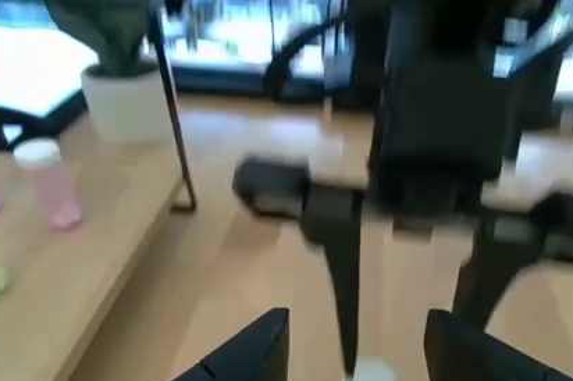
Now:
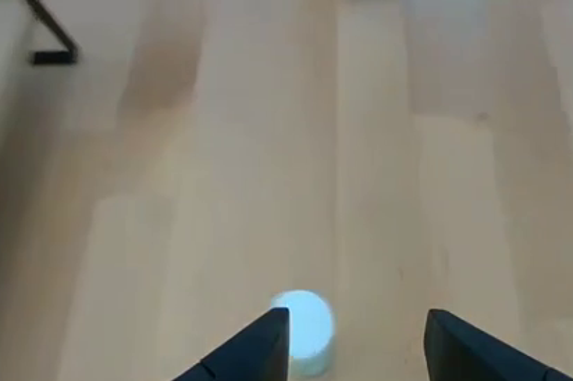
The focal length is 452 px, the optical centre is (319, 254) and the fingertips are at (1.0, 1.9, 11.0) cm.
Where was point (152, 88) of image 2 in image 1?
[247, 235]
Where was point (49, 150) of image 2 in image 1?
[166, 266]
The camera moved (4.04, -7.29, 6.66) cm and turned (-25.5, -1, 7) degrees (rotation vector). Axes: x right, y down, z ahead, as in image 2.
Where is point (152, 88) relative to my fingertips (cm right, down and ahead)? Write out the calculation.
Match in image 1: (247, 235)
Lens distortion: small
With the camera's turn undone = (247, 235) rotated by (25.5, 1, -7) degrees = (231, 26)
Shift in x = 231 − 152 = 79 px
Pixels from centre = 231 − 319 = -88 px
Depth = (focal length × move right − pixels from centre × move ahead) ÷ shift = (452 × 4.04 − (-88) × 6.66) ÷ 79 = (1826.08 − (-586.08)) ÷ 79 = 2412.16 ÷ 79 = 30.5 cm
Right of the camera ≈ -11.4 cm
Down from the camera ≈ -11.4 cm
Offset = (right, down, depth) − fingertips = (-11.4, -11.4, 30.5) − (1.0, 1.9, 11.0) = (-12.4, -13.3, 19.5) cm
Would closing now pinch that exact spot? no
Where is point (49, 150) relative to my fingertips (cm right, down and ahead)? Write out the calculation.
Match in image 1: (166, 266)
Lens distortion: small
With the camera's turn undone = (166, 266) rotated by (25.5, 1, -7) degrees = (152, 75)
Shift in x = 152 − 49 = 103 px
Pixels from centre = 152 − 319 = -167 px
Depth = (focal length × move right − pixels from centre × move ahead) ÷ shift = (452 × 4.04 − (-167) × 6.66) ÷ 103 = (1826.08 − (-1112.22)) ÷ 103 = 2938.3 ÷ 103 = 28.5 cm
Right of the camera ≈ -17.3 cm
Down from the camera ≈ -6.6 cm
Offset = (right, down, depth) − fingertips = (-17.3, -6.6, 28.5) − (1.0, 1.9, 11.0) = (-18.3, -8.5, 17.5) cm
Would closing now pinch that exact spot? no
